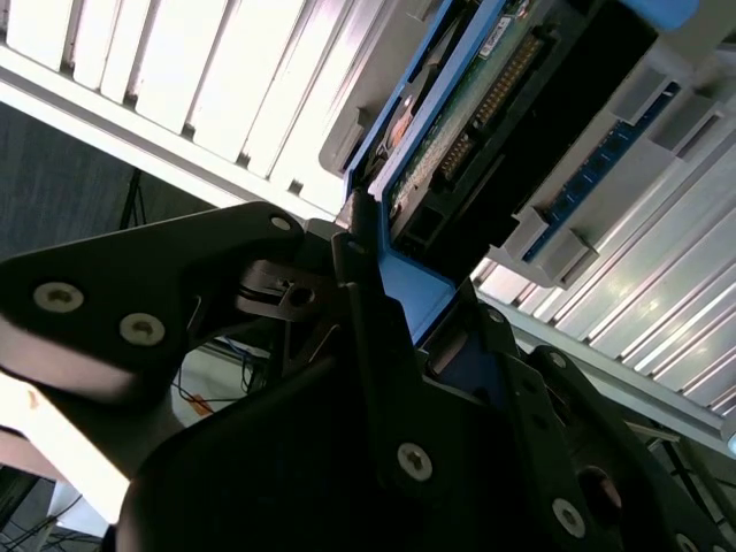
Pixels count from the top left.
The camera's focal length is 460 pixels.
**Could you estimate how far point [153, 408] is from the camera? Report lengths in cm.**
6.9 centimetres

**Looking at this photo, what's the depth of point [276, 147]? Report lengths in cm.**
30.5 centimetres

**What distance separates point [414, 98] from point [363, 207]? Report lengths in cm.**
6.7 centimetres

**Tell me how far into the scene point [41, 283] sits, measured from the camera. Report lengths in cm.**
6.7 centimetres

**How far do you reckon point [376, 27] is from point [137, 48]? Report lengths in cm.**
14.6 centimetres

**In this picture, how far from the camera is point [363, 207]? Report lengths in cm.**
14.7 centimetres

**Give the depth of point [376, 27] relative to the camera. Report lengths in cm.**
26.7 centimetres

